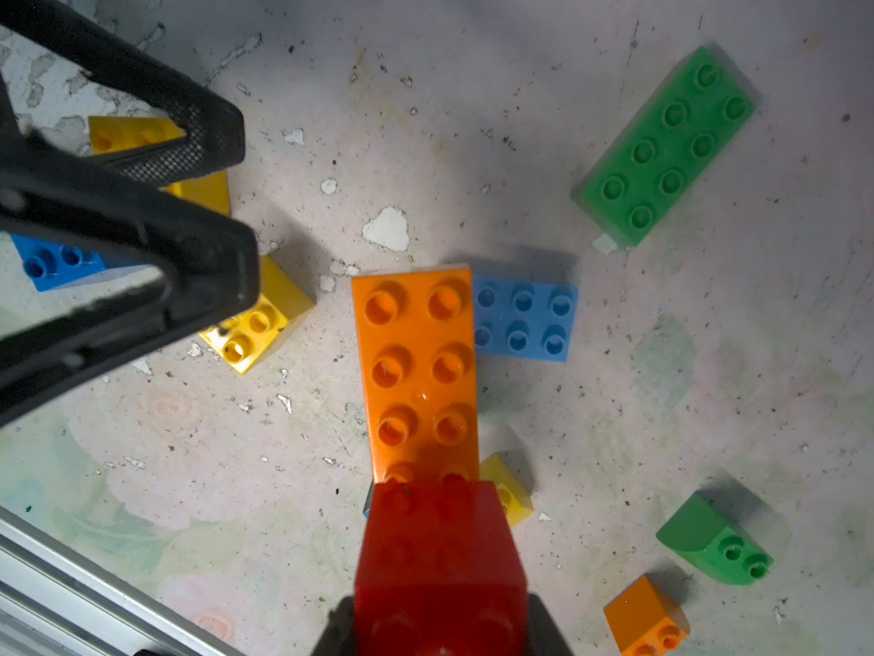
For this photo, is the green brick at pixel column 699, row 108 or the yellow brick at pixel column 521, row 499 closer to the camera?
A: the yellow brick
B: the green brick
B
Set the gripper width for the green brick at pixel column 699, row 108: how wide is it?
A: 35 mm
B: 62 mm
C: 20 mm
A
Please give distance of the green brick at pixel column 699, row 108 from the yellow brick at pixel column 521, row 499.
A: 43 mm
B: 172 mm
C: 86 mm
B
